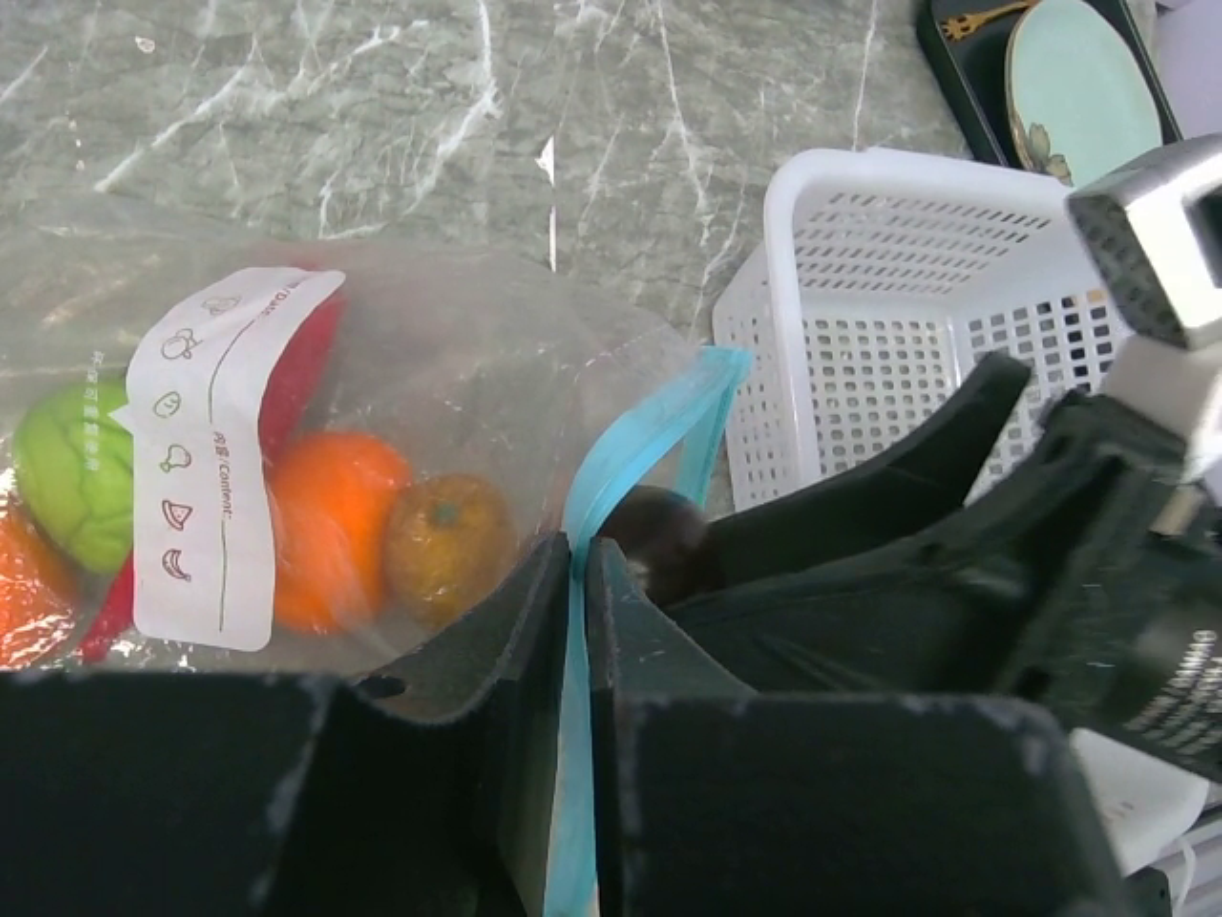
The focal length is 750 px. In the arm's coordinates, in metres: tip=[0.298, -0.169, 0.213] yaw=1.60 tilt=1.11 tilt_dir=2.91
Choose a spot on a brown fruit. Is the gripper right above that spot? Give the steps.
Brown fruit: at (447, 543)
Spot straight below the gripper: (435, 564)
Gap right in the picture ≈ 0.003 m
Gap up in the picture ≈ 0.007 m
Picture right, in the arm's axes = (cos(yaw), sin(yaw)) = (cos(1.60), sin(1.60)) = (-0.029, 1.000)
Picture up, in the arm's axes = (-sin(yaw), cos(yaw)) = (-1.000, -0.029)
Move = gap right · picture right + gap up · picture up = 0.003 · (-0.029, 1.000) + 0.007 · (-1.000, -0.029) = (-0.007, 0.003) m
New position = tip + move = (0.298, -0.169) + (-0.007, 0.003) = (0.291, -0.166) m
Distance to move = √((-0.007)² + 0.003²) = 0.008 m
Lined up (within 0.02 m)? 0.008 < 0.02, so yes
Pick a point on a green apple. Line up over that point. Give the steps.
Green apple: at (77, 467)
Spot straight below the gripper: (435, 564)
Gap right in the picture ≈ -0.106 m
Gap up in the picture ≈ 0.028 m
Picture right, in the arm's axes = (cos(yaw), sin(yaw)) = (cos(1.60), sin(1.60)) = (-0.029, 1.000)
Picture up, in the arm's axes = (-sin(yaw), cos(yaw)) = (-1.000, -0.029)
Move = gap right · picture right + gap up · picture up = -0.106 · (-0.029, 1.000) + 0.028 · (-1.000, -0.029) = (-0.025, -0.107) m
New position = tip + move = (0.298, -0.169) + (-0.025, -0.107) = (0.273, -0.276) m
Distance to move = √((-0.025)² + (-0.107)²) = 0.110 m
Already lined up (within 0.02 m)? 0.110 ≥ 0.02, so no
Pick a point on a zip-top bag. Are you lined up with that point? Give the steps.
Zip-top bag: at (480, 363)
Spot straight below the gripper: (435, 564)
Gap right in the picture ≈ 0.039 m
Gap up in the picture ≈ 0.096 m
Picture right, in the arm's axes = (cos(yaw), sin(yaw)) = (cos(1.60), sin(1.60)) = (-0.029, 1.000)
Picture up, in the arm's axes = (-sin(yaw), cos(yaw)) = (-1.000, -0.029)
Move = gap right · picture right + gap up · picture up = 0.039 · (-0.029, 1.000) + 0.096 · (-1.000, -0.029) = (-0.097, 0.036) m
New position = tip + move = (0.298, -0.169) + (-0.097, 0.036) = (0.201, -0.133) m
Distance to move = √((-0.097)² + 0.036²) = 0.103 m
Lined up (within 0.02 m)? 0.103 ≥ 0.02, so no
